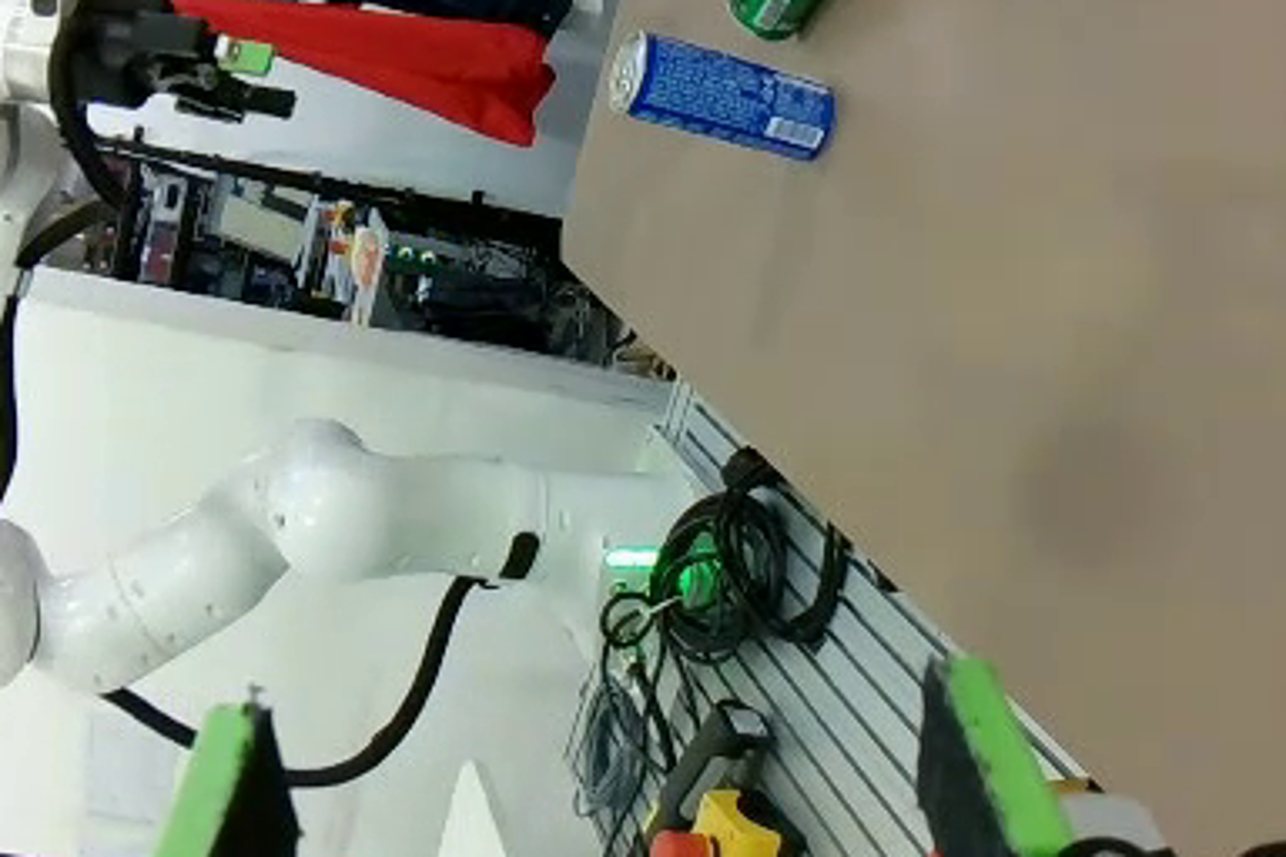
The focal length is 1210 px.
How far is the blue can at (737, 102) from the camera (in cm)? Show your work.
Actual size ≈ 13.8 cm
Edge pixels: (612, 66), (828, 129)
Size in pixels = √((828 - 612)² + (129 - 66)²) = 225 px
Distance = focal length × actual size / size in pixels = 1210 × 13.8 / 225 = 74.2 cm
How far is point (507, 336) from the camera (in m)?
4.070
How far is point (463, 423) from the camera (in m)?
2.231
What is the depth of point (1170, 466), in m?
0.437
